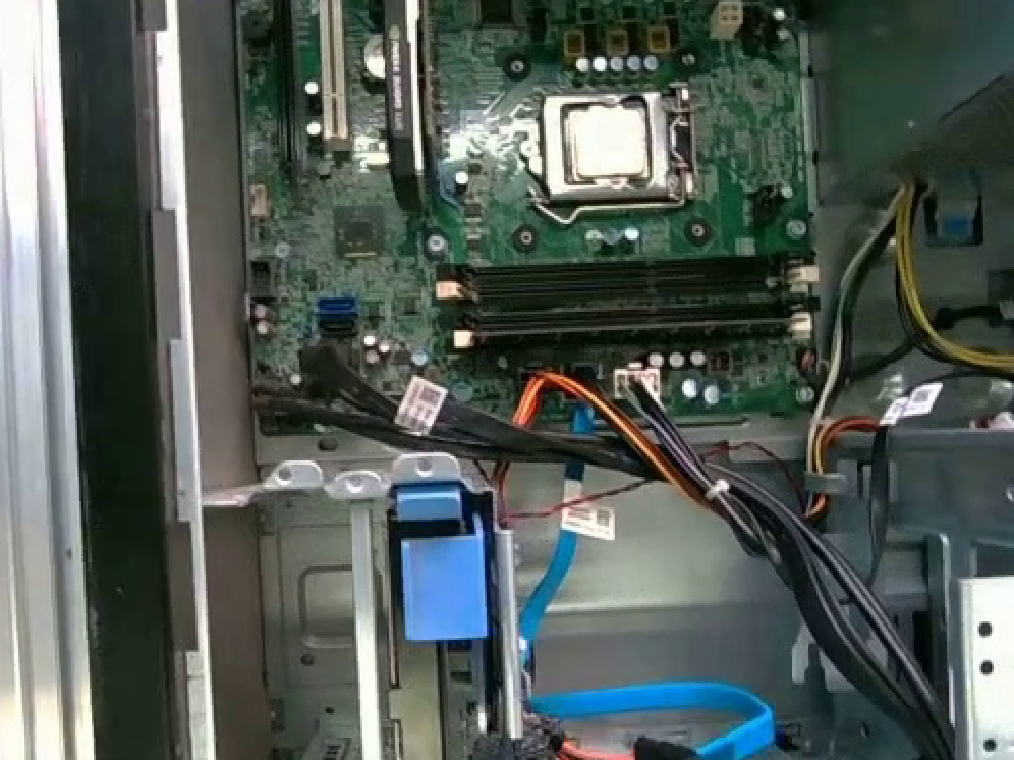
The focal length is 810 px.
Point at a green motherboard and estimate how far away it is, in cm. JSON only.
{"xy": [522, 164], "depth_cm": 34.7}
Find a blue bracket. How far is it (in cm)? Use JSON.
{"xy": [446, 567], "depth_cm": 20.8}
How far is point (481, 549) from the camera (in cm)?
20.9
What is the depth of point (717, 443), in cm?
35.6
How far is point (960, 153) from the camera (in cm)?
30.0
